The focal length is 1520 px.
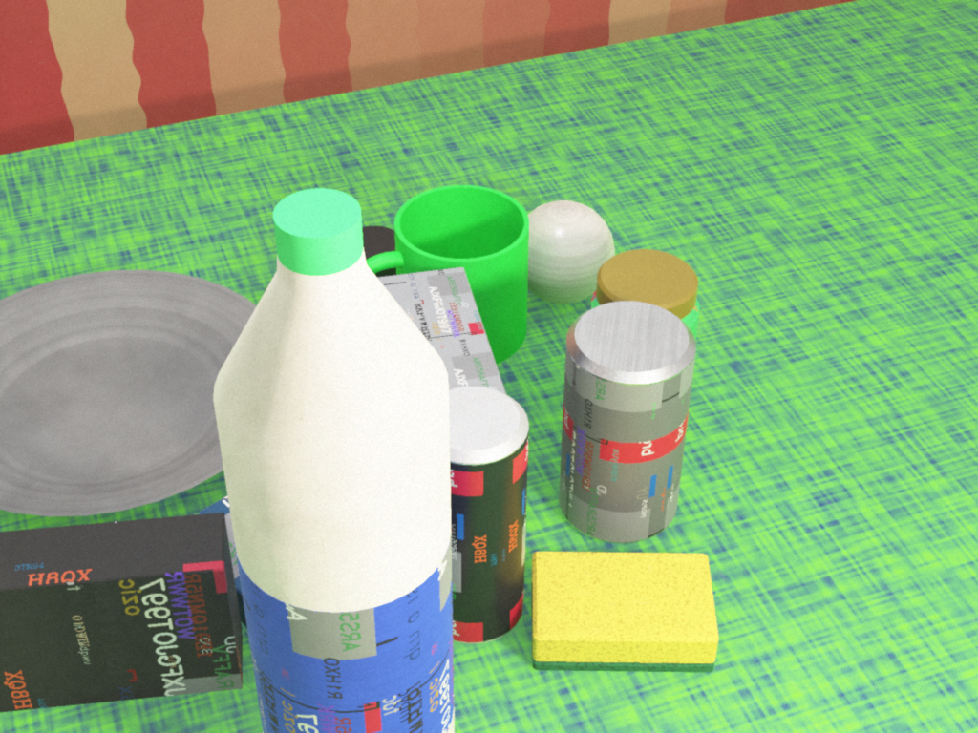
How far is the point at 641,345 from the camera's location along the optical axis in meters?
0.764

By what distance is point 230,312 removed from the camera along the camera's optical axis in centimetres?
95.2

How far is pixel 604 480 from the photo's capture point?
0.793 m

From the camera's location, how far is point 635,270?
84.6cm

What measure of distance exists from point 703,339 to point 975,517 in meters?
0.207

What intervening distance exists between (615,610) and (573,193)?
0.415m

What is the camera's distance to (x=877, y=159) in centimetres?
112.6

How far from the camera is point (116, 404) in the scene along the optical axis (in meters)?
0.906

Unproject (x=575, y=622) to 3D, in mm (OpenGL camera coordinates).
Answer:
(43, -127, -749)

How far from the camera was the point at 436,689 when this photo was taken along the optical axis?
650mm

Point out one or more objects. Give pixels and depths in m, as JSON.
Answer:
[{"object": "bottle", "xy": [339, 489], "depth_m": 0.544}, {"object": "sponge", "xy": [623, 612], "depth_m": 0.755}]

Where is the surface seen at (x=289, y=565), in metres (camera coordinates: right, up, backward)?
(-0.075, -0.075, -0.573)

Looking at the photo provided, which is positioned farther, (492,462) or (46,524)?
(46,524)

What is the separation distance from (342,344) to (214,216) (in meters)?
0.564

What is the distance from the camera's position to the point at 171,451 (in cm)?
87.4

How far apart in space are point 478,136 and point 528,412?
31.5 cm

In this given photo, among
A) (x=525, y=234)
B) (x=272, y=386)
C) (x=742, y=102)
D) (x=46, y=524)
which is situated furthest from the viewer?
(x=742, y=102)

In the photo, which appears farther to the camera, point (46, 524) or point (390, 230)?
point (390, 230)
